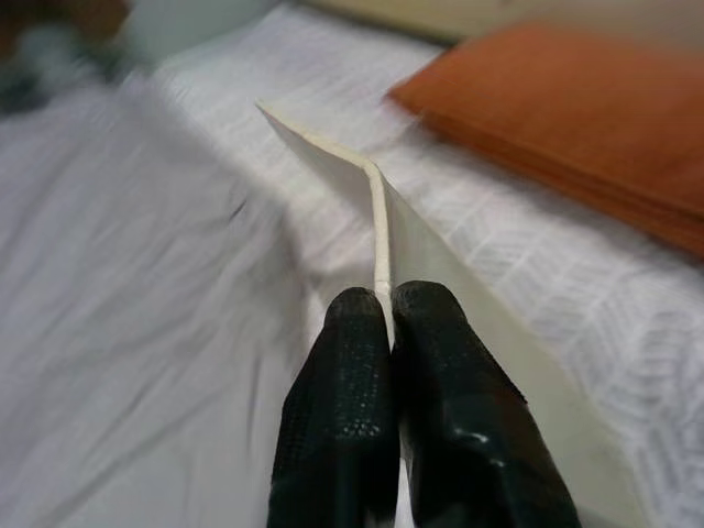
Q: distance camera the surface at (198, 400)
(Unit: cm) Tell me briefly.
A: Close to 30.6 cm.
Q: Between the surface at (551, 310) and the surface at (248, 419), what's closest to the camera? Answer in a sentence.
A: Pretty sure it's the surface at (248, 419).
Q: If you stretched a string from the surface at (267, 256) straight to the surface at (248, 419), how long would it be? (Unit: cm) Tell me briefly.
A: Around 14.5 cm, point to point.
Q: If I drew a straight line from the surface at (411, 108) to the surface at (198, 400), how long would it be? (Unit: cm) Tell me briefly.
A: Best guess: 35.7 cm.
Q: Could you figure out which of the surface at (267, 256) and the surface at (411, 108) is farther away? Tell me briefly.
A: The surface at (411, 108).
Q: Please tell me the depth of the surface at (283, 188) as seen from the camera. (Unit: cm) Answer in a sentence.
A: The camera is 51.7 cm from the surface at (283, 188).
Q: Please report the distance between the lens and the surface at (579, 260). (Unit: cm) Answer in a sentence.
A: The depth is 39.4 cm.
